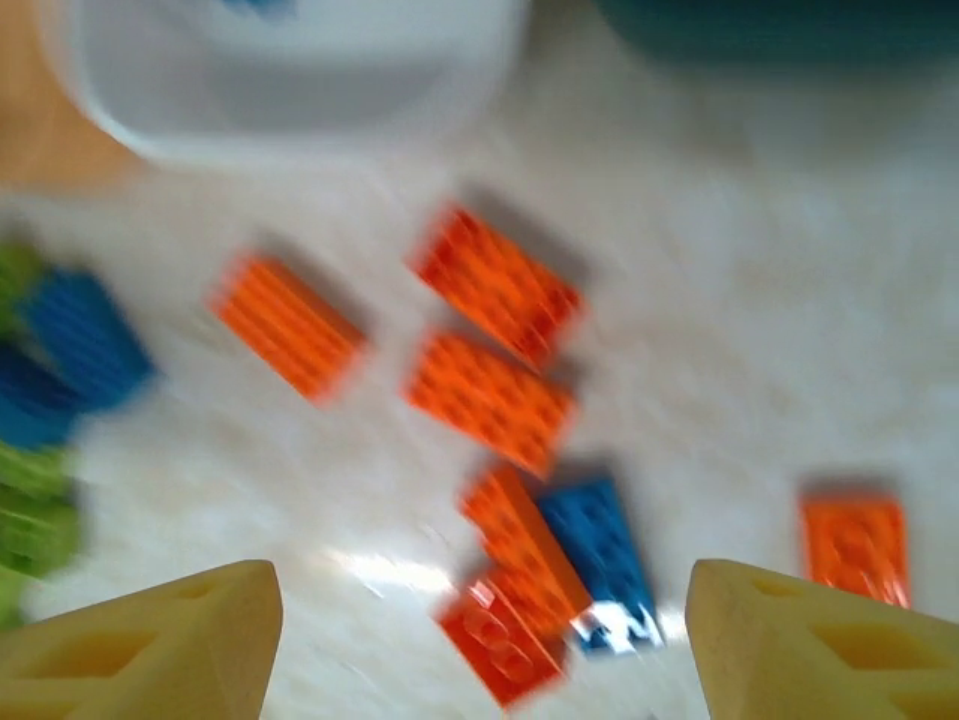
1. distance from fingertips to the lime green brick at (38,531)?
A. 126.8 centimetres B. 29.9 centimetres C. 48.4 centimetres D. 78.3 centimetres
B
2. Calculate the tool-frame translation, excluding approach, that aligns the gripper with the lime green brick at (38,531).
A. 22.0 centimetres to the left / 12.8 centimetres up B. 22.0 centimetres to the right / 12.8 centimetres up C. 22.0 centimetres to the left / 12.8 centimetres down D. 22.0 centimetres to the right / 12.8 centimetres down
C
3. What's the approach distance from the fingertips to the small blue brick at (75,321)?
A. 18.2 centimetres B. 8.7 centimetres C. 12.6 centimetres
A
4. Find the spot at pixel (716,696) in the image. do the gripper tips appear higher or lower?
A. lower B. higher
B
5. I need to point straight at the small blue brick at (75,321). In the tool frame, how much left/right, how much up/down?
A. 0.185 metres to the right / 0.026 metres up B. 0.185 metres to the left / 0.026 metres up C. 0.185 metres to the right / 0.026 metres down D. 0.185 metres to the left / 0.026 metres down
D
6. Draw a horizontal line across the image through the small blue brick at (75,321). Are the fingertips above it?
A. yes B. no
B
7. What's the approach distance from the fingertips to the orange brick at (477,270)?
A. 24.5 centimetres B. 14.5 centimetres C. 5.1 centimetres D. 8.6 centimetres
B
